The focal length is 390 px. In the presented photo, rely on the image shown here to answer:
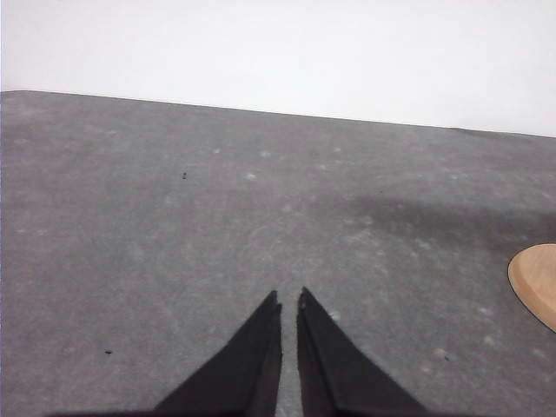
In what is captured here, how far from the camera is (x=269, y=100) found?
70.8cm

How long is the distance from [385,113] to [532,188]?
28.6cm

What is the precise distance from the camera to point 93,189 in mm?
417

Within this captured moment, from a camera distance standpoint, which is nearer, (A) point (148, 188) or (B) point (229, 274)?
(B) point (229, 274)

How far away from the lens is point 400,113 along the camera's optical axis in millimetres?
735

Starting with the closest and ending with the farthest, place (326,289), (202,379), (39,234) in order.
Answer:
(202,379), (326,289), (39,234)

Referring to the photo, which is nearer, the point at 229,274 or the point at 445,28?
the point at 229,274

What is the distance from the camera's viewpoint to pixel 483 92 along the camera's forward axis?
2.369 ft

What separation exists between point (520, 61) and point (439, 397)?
2.175ft

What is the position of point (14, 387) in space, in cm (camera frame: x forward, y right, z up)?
(22.1, -15.5, -10.1)

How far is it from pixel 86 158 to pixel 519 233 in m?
0.51

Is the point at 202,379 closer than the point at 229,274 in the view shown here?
Yes

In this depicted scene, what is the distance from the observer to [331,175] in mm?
514

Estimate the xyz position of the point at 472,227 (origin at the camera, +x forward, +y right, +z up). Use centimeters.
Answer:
(43.6, 20.1, -2.1)

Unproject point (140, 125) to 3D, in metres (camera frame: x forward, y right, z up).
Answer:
(0.592, -0.223, 0.123)

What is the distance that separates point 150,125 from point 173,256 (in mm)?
328

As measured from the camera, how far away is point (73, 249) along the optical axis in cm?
33.0

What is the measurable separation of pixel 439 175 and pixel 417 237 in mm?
183

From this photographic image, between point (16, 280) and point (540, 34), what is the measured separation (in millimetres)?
814

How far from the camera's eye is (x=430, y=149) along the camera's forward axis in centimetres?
64.0

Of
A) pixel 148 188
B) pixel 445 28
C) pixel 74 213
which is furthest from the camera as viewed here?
pixel 445 28

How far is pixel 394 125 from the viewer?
2.424 ft

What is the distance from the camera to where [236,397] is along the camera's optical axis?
0.238 ft
